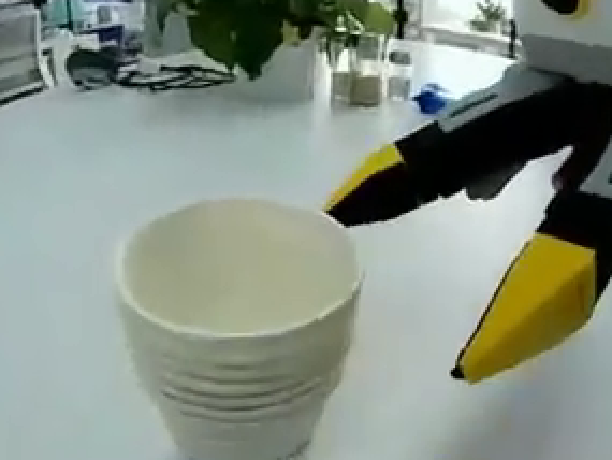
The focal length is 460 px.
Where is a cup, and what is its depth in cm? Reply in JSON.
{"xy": [237, 286], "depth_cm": 16.2}
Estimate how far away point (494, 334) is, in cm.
10.9
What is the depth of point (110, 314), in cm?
28.8
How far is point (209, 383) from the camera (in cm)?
11.4
